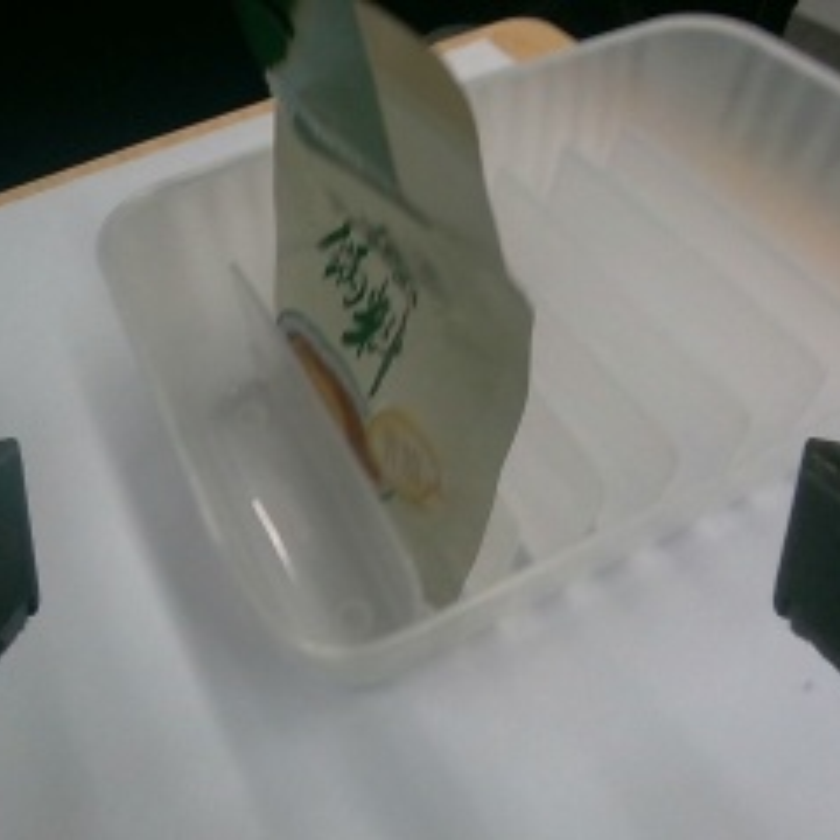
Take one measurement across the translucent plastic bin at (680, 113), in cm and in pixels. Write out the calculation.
True size: about 16.2 cm
Edges: (495, 75), (682, 527)
Size in the image = sqrt((682 - 495)^2 + (527 - 75)^2) = 489 px
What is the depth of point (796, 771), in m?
0.206
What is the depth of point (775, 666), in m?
0.222
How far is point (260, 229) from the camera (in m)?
0.250
